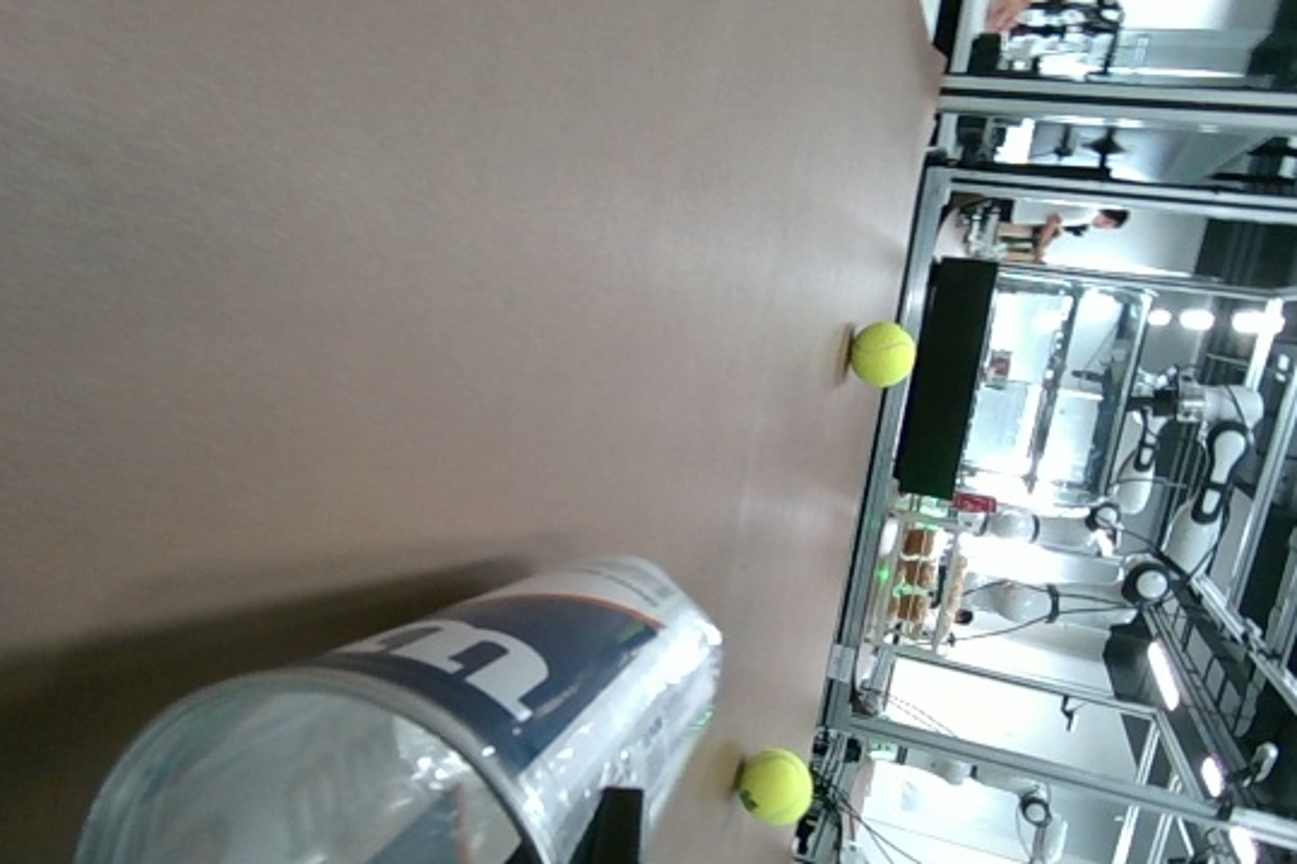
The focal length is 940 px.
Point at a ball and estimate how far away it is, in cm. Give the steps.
Location: (776, 778)
Edges: (774, 749), (774, 824)
Size in pixels = 824 - 749 = 75 px
Actual size ≈ 6.7 cm
Distance from the camera = focal length · actual size / size in pixels = 940 · 6.7 / 75 = 84.0 cm
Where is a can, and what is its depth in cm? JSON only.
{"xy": [391, 764], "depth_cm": 20.6}
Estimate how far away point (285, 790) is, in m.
0.183
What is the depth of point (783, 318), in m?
0.646
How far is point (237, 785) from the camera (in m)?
0.173
